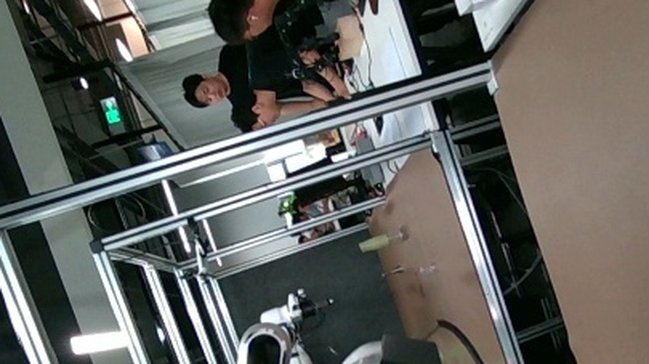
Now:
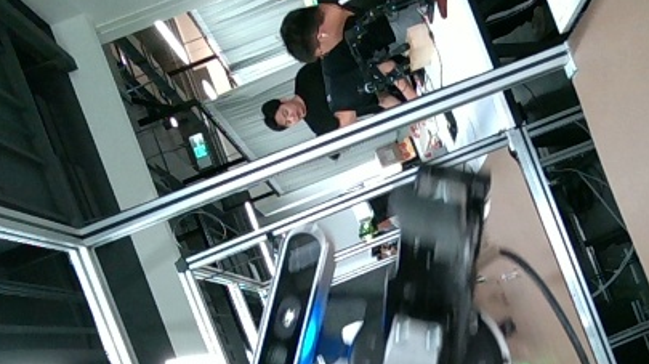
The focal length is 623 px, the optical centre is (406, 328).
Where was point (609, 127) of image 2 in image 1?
[525, 145]
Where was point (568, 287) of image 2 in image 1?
[481, 286]
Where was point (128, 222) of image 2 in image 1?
[43, 206]
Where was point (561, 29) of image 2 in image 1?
[486, 48]
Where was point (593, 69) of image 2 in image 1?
[513, 90]
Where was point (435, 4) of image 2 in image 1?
out of view
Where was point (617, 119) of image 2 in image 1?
[532, 139]
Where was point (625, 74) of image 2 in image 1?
[541, 100]
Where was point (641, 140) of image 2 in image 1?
[552, 161]
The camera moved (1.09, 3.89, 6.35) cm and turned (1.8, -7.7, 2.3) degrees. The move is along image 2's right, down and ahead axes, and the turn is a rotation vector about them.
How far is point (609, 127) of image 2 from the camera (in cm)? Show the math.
Match in image 1: (525, 145)
Lens distortion: small
With the camera's turn undone = (525, 145) rotated by (-1.8, 7.7, -2.3) degrees = (606, 154)
Shift in y = 154 − 127 = 27 px
Pixels from centre = 154 − 328 = -174 px
Depth = (focal length × move down − pixels from centre × move ahead) / shift = (623 × 3.89 − (-174) × 6.35) / 27 = (2423.47 − (-1104.9)) / 27 = 3528.37 / 27 = 130.7 cm
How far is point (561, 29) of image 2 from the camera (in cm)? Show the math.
Match in image 1: (486, 48)
Lens distortion: small
With the camera's turn undone = (486, 48) rotated by (-1.8, 7.7, -2.3) degrees = (560, 60)
Shift in y = 60 − 29 = 31 px
Pixels from centre = 60 − 328 = -268 px
Depth = (focal length × move down − pixels from centre × move ahead) / shift = (623 × 3.89 − (-268) × 6.35) / 31 = (2423.47 − (-1701.8)) / 31 = 4125.27 / 31 = 133.1 cm
